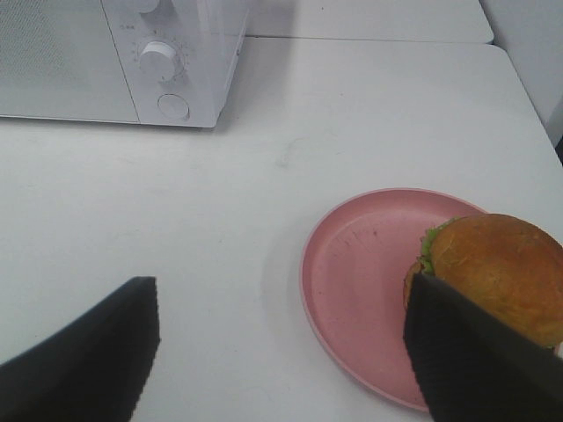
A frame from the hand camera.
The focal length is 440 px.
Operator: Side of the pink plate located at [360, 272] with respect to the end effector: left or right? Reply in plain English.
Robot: Right, that's it.
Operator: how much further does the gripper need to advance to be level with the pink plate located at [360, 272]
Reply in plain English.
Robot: Roughly 25.3 cm.
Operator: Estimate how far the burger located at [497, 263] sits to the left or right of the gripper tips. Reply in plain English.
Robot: About 14.8 cm to the right, I think.
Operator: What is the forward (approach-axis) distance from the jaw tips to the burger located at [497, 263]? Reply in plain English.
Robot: Still 15.7 cm.
